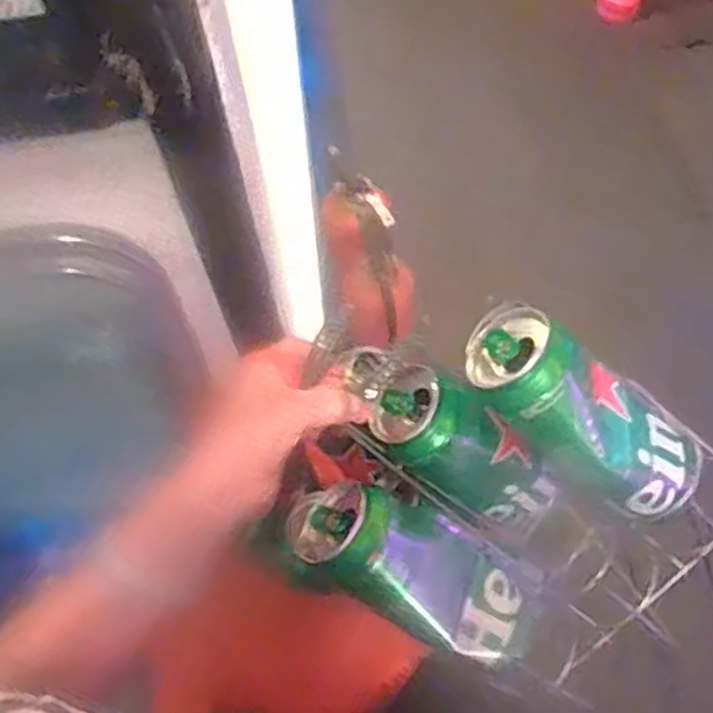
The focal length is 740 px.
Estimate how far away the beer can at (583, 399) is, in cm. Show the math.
Opposite edges: (473, 330), (691, 500)
Physical span ≈ 16.9 cm
Span in the image = sqrt((691 - 473)^2 + (500 - 330)^2) = 276 px
Depth = focal length * physical span / span in the image = 740 * 16.9 / 276 = 45.3 cm
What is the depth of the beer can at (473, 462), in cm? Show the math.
Opposite edges: (386, 388), (545, 517)
Physical span ≈ 14.2 cm
Span in the image = sqrt((545 - 386)^2 + (517 - 388)^2) = 205 px
Depth = focal length * physical span / span in the image = 740 * 14.2 / 205 = 51.3 cm
